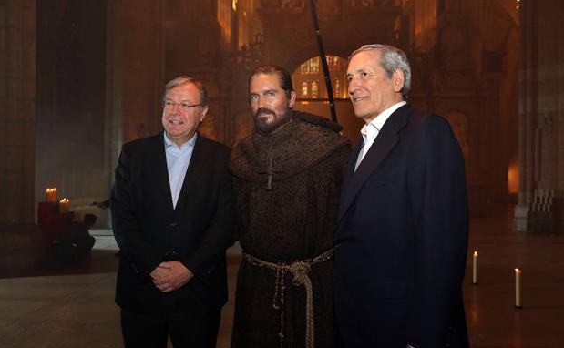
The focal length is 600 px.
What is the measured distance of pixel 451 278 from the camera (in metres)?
2.09

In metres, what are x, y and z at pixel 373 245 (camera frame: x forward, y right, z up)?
(2.32, 0.35, -0.28)

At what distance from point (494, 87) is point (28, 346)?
26.6 m

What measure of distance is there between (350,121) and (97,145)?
39.4 ft

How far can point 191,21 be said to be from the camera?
21.2 m

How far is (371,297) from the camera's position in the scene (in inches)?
91.8

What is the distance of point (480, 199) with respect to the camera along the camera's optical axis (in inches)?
786

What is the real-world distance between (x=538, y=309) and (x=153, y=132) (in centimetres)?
1082

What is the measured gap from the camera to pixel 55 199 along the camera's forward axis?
9.61m

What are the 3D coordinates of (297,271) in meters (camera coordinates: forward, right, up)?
(2.96, 0.08, -0.48)

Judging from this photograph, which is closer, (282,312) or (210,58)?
(282,312)

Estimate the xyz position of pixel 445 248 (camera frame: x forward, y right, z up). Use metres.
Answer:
(2.09, 0.57, -0.26)

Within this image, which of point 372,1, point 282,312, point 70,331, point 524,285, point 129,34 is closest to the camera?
point 282,312

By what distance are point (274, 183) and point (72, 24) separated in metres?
12.0

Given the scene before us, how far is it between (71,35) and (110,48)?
4.01 ft

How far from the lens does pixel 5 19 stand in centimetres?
832

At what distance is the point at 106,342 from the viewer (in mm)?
4742

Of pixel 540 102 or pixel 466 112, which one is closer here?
pixel 540 102

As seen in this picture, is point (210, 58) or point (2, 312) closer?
point (2, 312)

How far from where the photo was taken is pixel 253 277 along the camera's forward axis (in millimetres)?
3033

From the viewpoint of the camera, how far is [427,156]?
2164 millimetres

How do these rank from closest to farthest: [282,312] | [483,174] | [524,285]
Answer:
[282,312], [524,285], [483,174]

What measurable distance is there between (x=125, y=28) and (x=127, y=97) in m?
1.69
